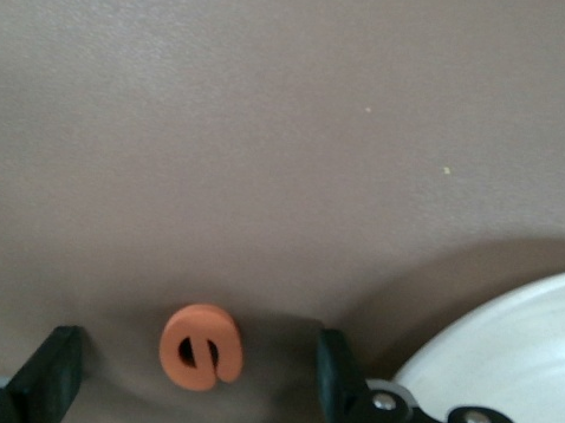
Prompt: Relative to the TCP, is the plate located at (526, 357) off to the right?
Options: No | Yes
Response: Yes

